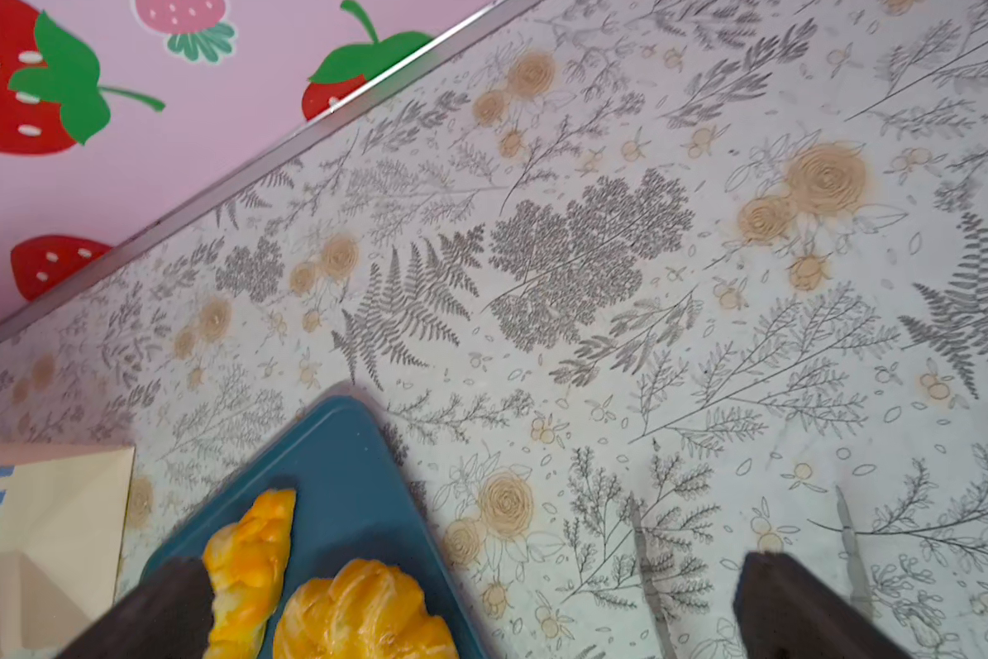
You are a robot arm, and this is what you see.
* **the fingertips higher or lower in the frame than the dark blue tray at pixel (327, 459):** Lower.
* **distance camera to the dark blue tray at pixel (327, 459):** 0.444 m.
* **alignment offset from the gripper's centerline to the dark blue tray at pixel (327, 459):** 0.115 m to the left; 0.229 m down.
